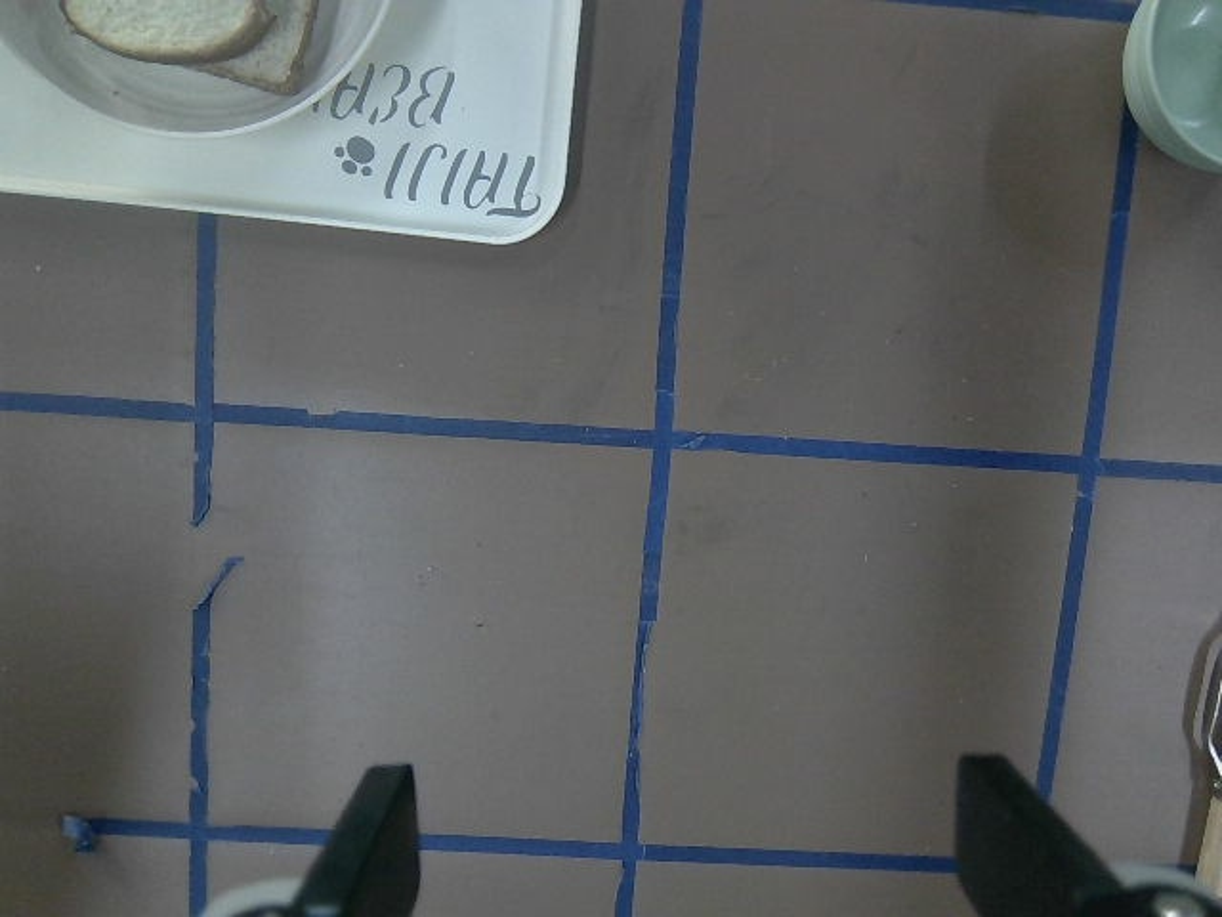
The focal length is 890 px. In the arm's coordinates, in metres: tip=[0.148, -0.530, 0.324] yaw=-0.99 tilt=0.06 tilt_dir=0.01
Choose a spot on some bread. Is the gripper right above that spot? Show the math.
Bread: pixel (146, 29)
Spot straight below the gripper: (620, 528)
Offset right in the image ≈ -0.213 m
Offset up in the image ≈ 0.244 m
Image right, in the arm's axes = (cos(yaw), sin(yaw)) = (cos(-0.99), sin(-0.99)) = (0.549, -0.836)
Image up, in the arm's axes = (-sin(yaw), cos(yaw)) = (0.836, 0.549)
Move = offset right · image right + offset up · image up = -0.213 · (0.549, -0.836) + 0.244 · (0.836, 0.549) = (0.087, 0.312) m
Target = tip + move = (0.148, -0.530) + (0.087, 0.312) = (0.235, -0.218) m
Length of the move = √(0.087² + 0.312²) = 0.324 m
Lined up (within 0.02 m)? 0.324 ≥ 0.02, so no
